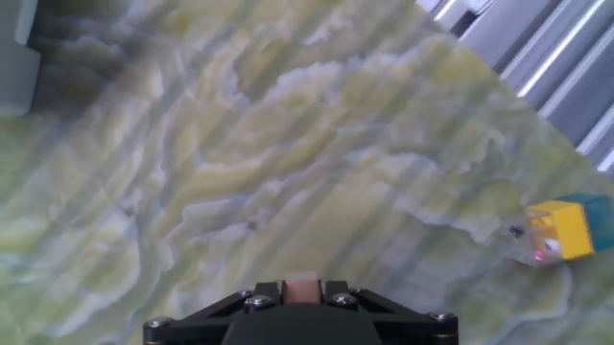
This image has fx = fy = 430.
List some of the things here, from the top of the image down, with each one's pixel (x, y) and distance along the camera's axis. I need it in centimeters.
- silver ribbed metal panel: [557, 56], 30.5 cm
- grey plastic object: [19, 64], 26.1 cm
- yellow and blue box: [578, 225], 27.3 cm

